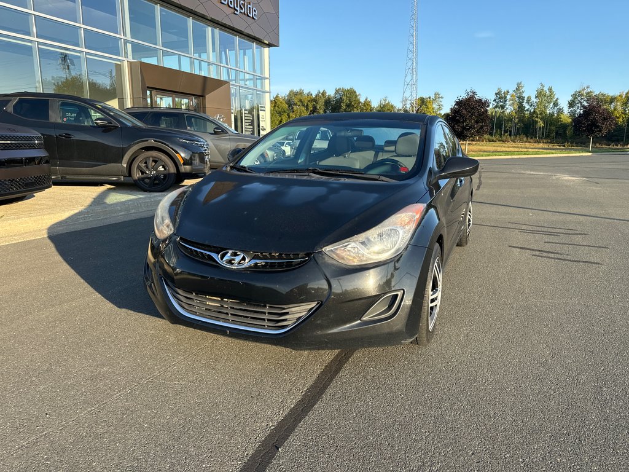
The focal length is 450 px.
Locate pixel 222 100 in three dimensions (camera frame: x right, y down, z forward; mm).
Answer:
(-4648, -6855, 22969)

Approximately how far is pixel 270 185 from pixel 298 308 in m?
1.09

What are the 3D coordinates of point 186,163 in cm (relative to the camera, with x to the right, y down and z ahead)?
(-249, -141, 884)

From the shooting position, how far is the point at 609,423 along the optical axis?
7.34 feet

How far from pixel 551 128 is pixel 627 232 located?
255ft

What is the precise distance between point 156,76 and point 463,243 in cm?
1687

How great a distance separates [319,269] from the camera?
243 cm

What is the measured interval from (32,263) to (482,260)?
4.83 m

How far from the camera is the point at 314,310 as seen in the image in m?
2.45

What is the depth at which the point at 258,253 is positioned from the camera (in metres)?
2.49

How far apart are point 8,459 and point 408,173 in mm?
2829

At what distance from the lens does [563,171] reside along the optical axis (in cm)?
1880

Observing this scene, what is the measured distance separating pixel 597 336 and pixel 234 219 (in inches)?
105

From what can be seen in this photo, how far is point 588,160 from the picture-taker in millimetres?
27734

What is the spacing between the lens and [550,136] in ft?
244

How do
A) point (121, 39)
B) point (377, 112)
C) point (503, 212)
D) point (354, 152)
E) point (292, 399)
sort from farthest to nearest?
point (121, 39), point (503, 212), point (377, 112), point (354, 152), point (292, 399)

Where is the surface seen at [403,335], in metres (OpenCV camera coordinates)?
(0.51, 0.57, 2.59)

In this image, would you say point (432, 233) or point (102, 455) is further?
point (432, 233)

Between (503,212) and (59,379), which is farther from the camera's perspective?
(503,212)

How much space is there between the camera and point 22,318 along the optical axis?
3.40 metres

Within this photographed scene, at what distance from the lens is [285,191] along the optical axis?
3.08 metres

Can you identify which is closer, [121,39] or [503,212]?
[503,212]

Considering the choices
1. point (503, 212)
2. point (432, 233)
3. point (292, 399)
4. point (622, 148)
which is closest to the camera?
point (292, 399)
